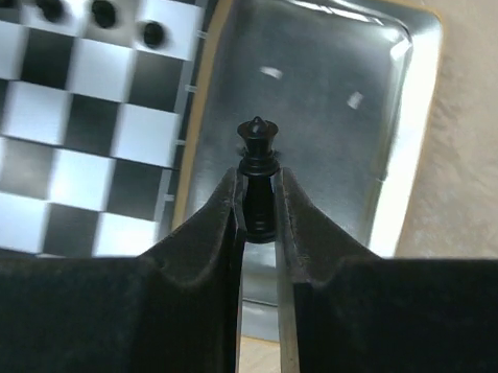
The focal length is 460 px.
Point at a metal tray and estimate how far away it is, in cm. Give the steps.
Pixel: (322, 53)
Endpoints: (198, 92), (422, 139)
Size in pixels = sqrt((422 - 198)**2 + (139 - 92)**2) = 229 px
True size ~ 13.2 cm
Distance = focal length * true size / size in pixels = 460 * 13.2 / 229 = 26.5 cm
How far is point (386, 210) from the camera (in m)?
0.273
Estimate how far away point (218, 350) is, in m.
0.061
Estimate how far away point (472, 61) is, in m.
0.287
